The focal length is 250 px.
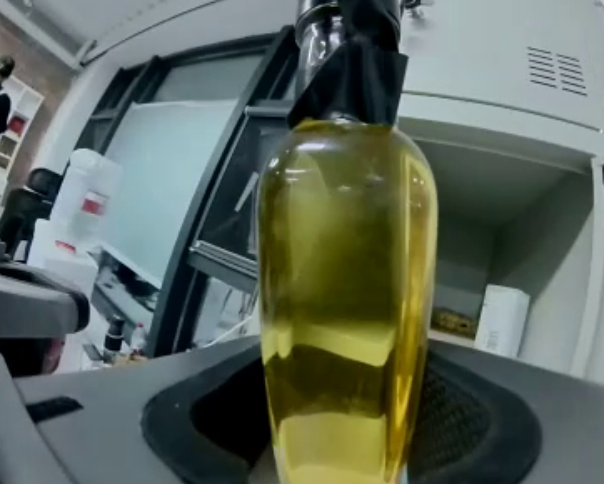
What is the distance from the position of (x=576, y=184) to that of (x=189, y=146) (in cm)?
182.8

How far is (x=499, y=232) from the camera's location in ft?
1.447

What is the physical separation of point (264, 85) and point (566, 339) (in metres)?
1.648

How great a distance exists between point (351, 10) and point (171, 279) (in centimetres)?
143.6

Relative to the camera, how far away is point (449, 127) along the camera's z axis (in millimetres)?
195

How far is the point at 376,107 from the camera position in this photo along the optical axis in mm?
68

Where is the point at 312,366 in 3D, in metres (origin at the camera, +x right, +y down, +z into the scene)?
(0.002, 0.036, 0.070)

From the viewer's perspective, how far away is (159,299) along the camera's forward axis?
1300 mm

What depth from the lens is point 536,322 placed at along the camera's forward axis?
22.7 centimetres

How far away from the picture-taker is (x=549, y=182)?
0.223m

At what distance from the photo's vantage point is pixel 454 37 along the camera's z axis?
0.652 ft

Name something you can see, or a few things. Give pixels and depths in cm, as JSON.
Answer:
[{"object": "white container", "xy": [501, 322], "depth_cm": 21.7}, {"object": "bottle", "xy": [347, 322], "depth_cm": 6.5}]

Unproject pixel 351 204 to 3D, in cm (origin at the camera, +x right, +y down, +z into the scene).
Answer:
(1.2, -0.9, 6.1)

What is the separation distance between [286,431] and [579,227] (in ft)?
1.025

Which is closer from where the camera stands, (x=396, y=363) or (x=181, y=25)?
(x=396, y=363)

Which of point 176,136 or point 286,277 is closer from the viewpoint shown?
point 286,277

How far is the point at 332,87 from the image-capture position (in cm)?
6.7

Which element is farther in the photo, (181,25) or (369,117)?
(181,25)
